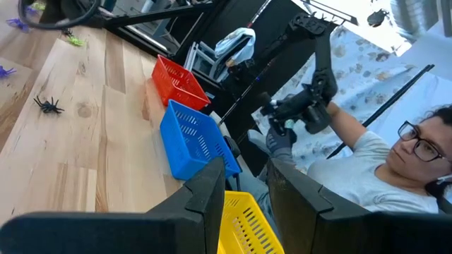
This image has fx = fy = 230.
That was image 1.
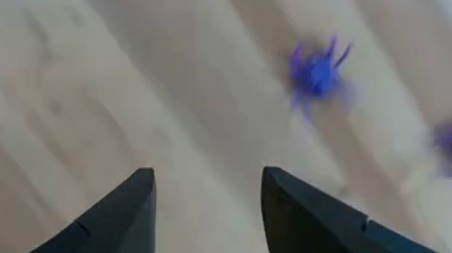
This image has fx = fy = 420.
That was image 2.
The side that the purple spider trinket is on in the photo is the right.
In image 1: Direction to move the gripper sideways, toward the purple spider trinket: left.
